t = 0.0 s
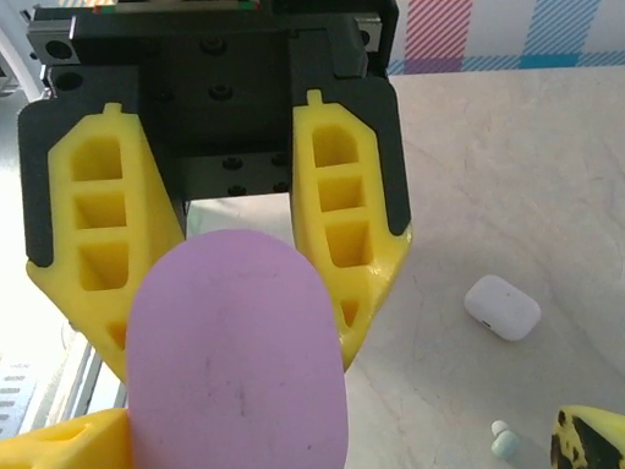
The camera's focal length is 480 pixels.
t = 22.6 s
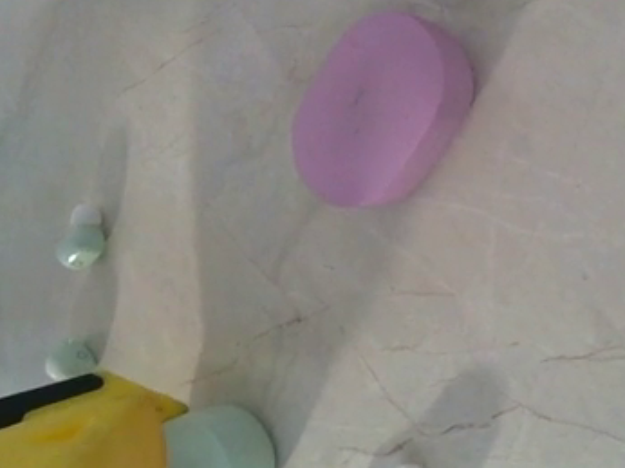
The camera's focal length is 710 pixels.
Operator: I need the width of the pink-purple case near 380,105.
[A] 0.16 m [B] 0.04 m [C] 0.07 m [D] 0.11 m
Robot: B
